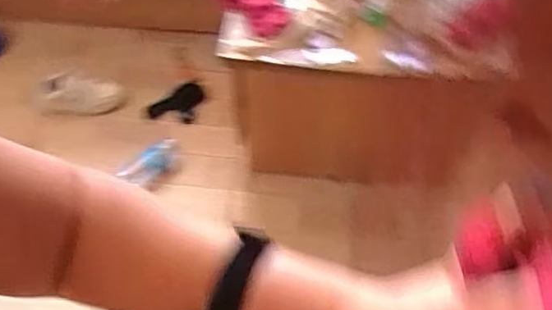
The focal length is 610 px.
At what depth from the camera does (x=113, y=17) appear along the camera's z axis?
197.3cm

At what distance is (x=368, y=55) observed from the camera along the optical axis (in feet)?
4.094

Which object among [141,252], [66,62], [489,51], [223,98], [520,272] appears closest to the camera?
[520,272]

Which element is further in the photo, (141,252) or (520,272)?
(141,252)

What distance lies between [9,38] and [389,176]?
1310mm

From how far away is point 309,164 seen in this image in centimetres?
156.7

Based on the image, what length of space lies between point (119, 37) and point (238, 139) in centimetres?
68.4

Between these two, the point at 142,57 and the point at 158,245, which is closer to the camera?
the point at 158,245

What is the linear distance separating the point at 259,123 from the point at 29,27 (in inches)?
37.67

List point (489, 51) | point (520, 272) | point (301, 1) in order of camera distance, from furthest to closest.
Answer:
point (301, 1) → point (489, 51) → point (520, 272)

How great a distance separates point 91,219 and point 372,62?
0.980 m

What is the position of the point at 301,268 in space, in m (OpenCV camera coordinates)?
(0.015, 0.065, 0.355)

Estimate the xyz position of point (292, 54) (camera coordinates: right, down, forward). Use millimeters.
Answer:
(34, -209, 1250)

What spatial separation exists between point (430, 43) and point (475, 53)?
0.096 m

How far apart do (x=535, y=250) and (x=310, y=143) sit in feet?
4.343

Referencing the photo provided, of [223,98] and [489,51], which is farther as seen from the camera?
[223,98]

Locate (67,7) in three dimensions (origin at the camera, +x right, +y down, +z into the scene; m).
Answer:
(-0.672, -0.479, 1.973)

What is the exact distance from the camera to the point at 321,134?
1.540m

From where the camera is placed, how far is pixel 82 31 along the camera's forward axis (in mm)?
1998

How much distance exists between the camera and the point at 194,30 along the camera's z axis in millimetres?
1939

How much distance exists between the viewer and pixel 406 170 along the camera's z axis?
1.559 meters

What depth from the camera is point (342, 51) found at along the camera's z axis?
4.078 ft

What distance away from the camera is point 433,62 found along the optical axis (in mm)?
1240
